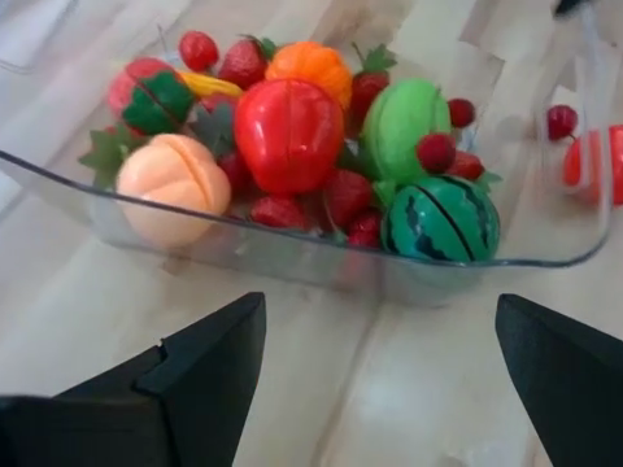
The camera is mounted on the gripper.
**Check whether the spot at (470, 218) lies at a greater depth than the spot at (422, 105). (Y/N)**
N

**The spot at (569, 273) to the spot at (422, 105), how far (inches)?**
5.5 in

**Work out how far the spot at (569, 273) is from the camera's viewpoint. I need it in inches.**
9.9 in

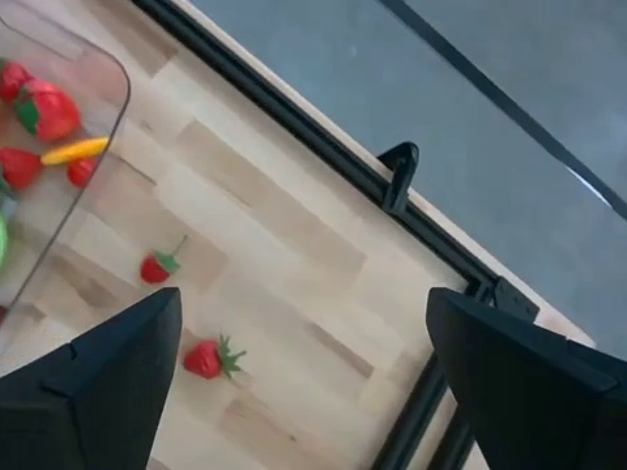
**Check whether the spot at (314, 401) lies at a greater depth than the spot at (323, 33). (Y/N)**
N

**The spot at (314, 401) to the spot at (623, 58), how far (inches)?**
93.2 in

**Work out how far the spot at (176, 435) is from the camera's viewpoint. I need it in inches.**
14.0 in

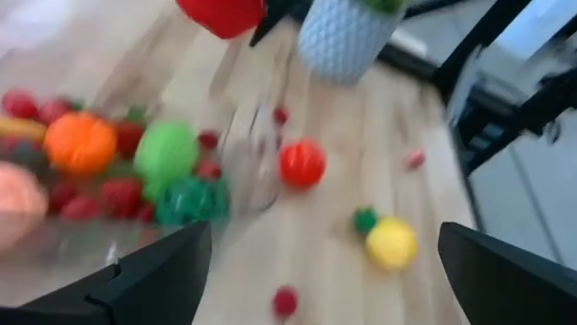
**Check whether the spot at (285, 92) lies at a greater depth than the spot at (262, 170). (Y/N)**
Y

**The spot at (403, 280) to the spot at (142, 191), how far (inches)?**
11.0 in

**Work out how far the spot at (527, 155) is from the camera's viewpoint. I need it in inches.**
103.3 in

